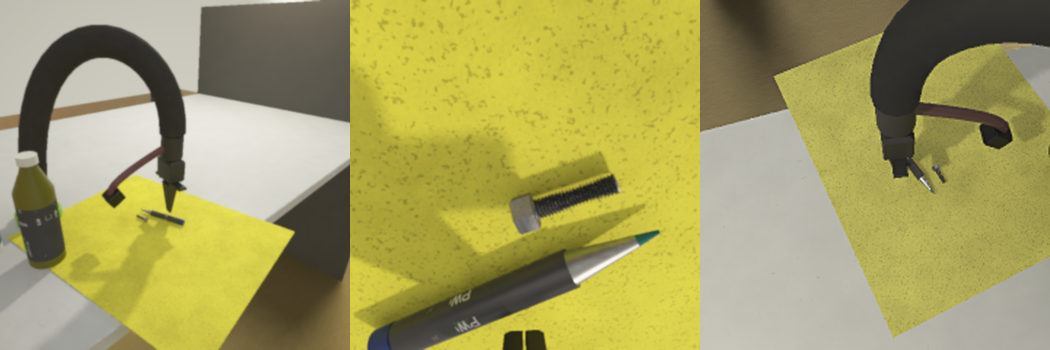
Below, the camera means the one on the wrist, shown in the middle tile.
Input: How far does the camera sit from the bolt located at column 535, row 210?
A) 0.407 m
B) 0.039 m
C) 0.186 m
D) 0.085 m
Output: D)
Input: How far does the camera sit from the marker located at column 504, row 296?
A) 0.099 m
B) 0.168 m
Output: A)
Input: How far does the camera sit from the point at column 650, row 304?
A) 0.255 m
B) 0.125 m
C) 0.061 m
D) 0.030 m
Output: B)
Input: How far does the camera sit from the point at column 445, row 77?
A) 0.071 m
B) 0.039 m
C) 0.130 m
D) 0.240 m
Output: A)
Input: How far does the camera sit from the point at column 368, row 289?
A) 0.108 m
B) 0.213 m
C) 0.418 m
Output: A)
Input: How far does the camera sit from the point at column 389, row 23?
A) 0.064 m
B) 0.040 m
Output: A)
